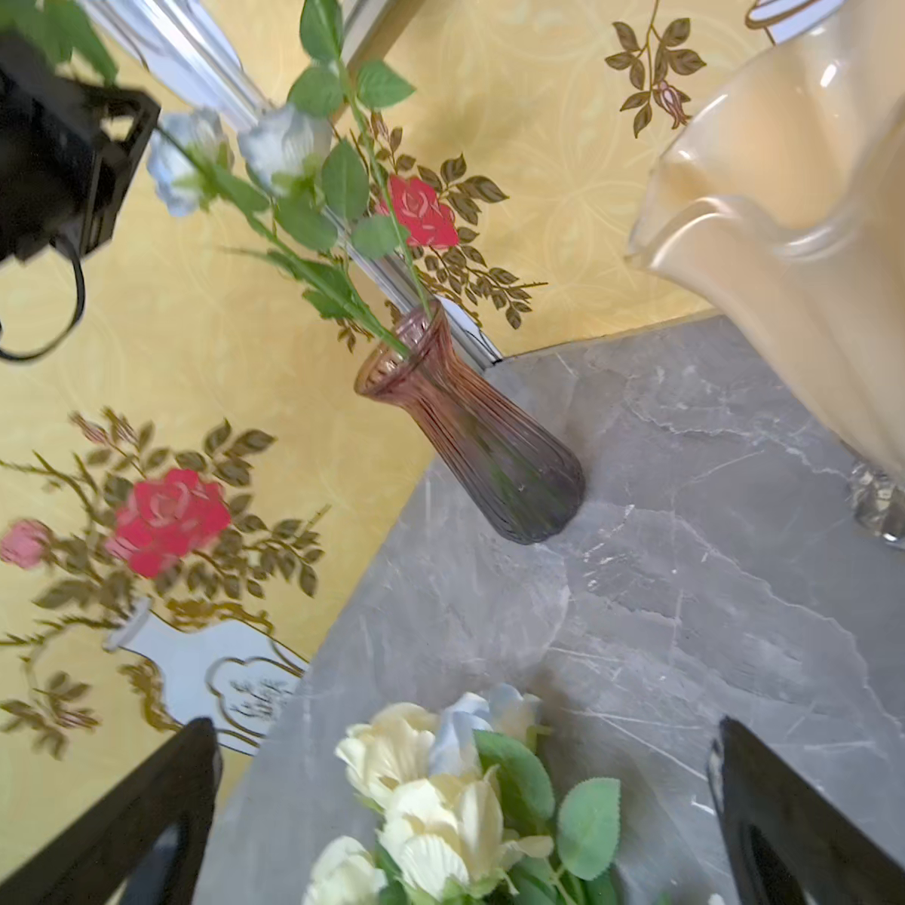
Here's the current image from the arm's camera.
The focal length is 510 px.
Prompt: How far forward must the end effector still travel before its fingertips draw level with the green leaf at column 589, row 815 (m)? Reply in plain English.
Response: The fingertips would draw level with the green leaf at column 589, row 815 after a forward move of 0.102 m.

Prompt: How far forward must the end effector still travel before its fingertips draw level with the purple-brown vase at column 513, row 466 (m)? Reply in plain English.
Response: The fingertips would draw level with the purple-brown vase at column 513, row 466 after a forward move of 0.329 m.

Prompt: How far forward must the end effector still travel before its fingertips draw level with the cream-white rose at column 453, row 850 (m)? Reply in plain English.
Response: The fingertips would draw level with the cream-white rose at column 453, row 850 after a forward move of 0.083 m.

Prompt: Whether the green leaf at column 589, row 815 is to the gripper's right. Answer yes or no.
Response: Yes

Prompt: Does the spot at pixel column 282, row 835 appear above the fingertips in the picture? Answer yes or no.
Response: No.

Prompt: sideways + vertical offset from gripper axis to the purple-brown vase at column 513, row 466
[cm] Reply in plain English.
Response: In gripper coordinates, pointing the fingers straight at the purple-brown vase at column 513, row 466 calls for a shift of 4.7 cm right and 11.7 cm down.

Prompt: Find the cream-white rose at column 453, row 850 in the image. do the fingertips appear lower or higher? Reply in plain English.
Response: The fingertips are higher in the image.

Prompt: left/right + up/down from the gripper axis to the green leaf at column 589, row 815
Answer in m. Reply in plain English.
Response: Aligning the claw with the green leaf at column 589, row 815 in the gripper's frame takes 0.070 m right and 0.196 m down.

